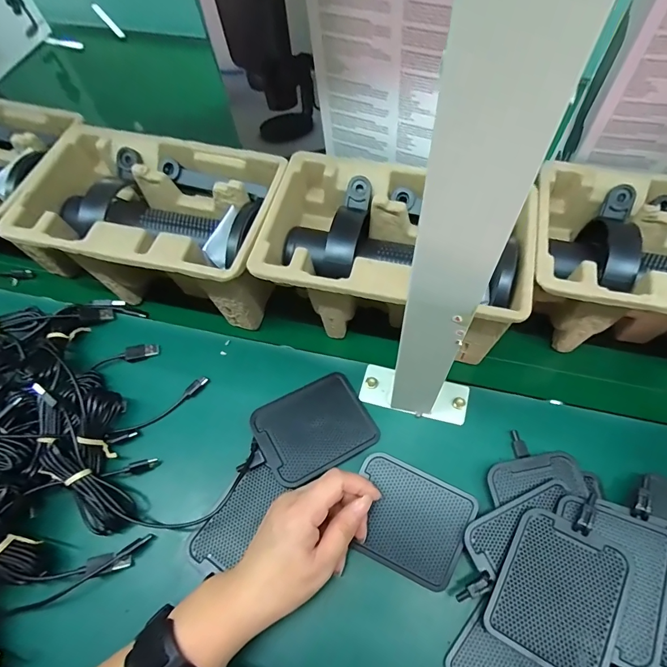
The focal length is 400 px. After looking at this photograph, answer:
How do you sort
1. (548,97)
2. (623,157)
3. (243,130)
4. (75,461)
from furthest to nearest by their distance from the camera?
(243,130), (623,157), (75,461), (548,97)

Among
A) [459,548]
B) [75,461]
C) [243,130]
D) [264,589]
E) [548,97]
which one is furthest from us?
[243,130]

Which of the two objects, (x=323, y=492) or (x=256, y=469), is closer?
(x=323, y=492)

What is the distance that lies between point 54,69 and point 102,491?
775 millimetres

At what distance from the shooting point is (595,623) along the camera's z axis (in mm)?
245

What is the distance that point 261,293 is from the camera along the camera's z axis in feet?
1.36

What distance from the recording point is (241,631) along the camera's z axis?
24.7 centimetres

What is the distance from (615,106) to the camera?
33.2cm

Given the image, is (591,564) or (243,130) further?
(243,130)

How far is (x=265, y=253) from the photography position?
0.34 m

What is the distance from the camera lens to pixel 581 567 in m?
0.27

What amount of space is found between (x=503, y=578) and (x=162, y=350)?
373mm

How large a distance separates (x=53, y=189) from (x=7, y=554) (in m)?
0.32

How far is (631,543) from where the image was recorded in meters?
0.27

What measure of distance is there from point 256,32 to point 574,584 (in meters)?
0.57

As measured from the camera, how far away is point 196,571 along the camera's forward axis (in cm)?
30.8

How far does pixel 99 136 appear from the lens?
432 mm

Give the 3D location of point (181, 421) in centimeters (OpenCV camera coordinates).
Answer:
(-14.7, 8.9, 39.1)

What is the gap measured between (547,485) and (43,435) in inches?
16.99

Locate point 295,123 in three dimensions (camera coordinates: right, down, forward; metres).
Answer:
(-0.045, -0.255, 0.526)

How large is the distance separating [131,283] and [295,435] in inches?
9.24

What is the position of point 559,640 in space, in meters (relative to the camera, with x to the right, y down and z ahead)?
(0.158, 0.214, 0.246)
